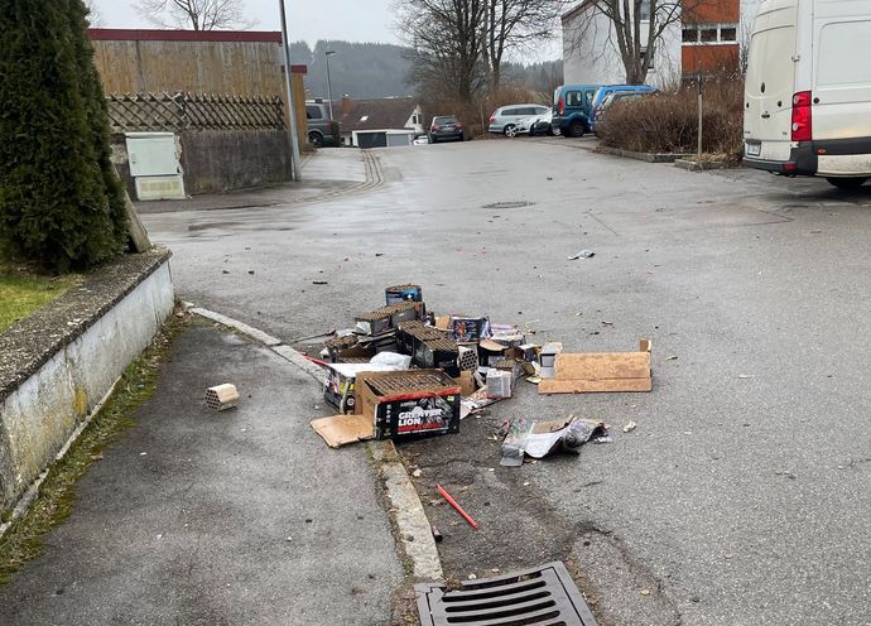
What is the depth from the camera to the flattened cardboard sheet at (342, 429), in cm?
475.0
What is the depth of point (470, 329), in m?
6.031
